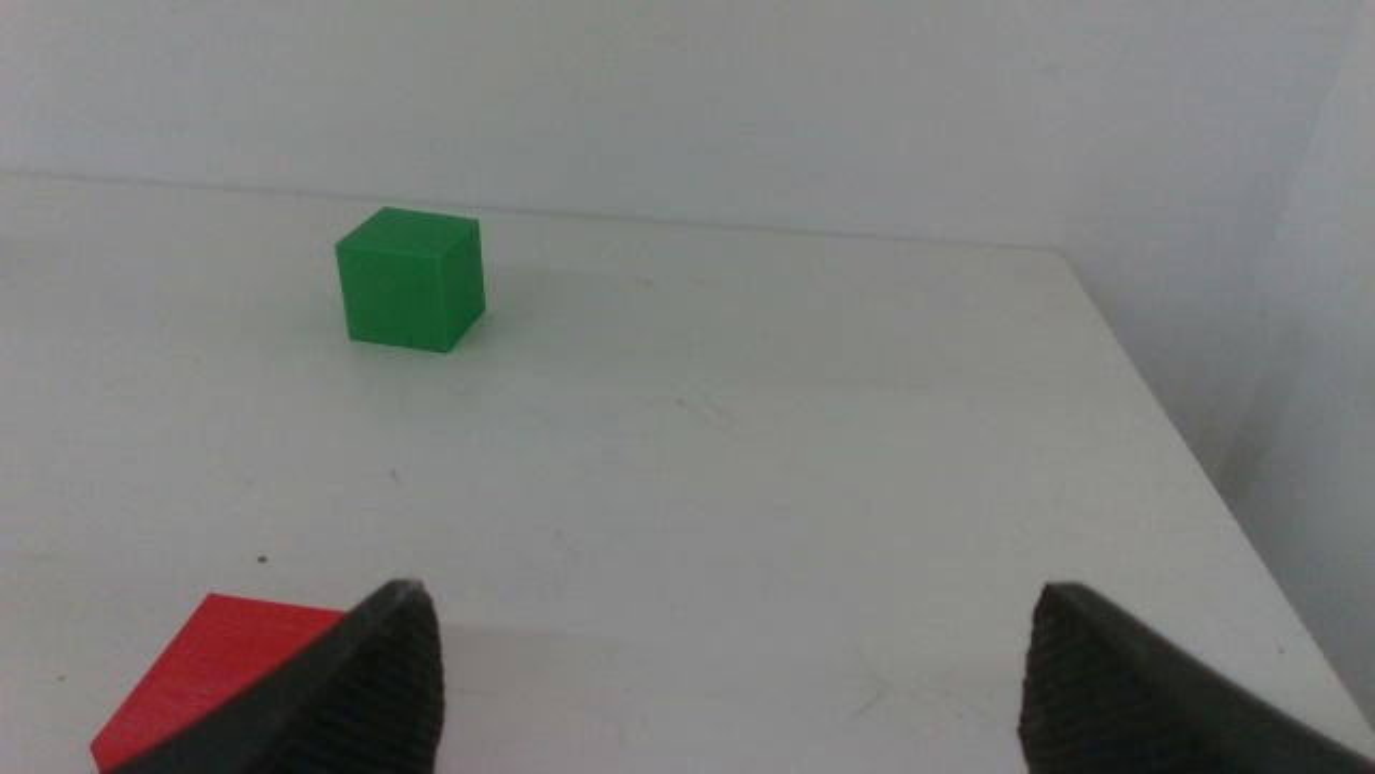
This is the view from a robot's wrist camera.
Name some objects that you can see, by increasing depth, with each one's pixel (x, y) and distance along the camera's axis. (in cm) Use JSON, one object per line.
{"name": "red block", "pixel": [228, 643], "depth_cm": 25.0}
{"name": "green cube", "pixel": [407, 278], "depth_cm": 46.9}

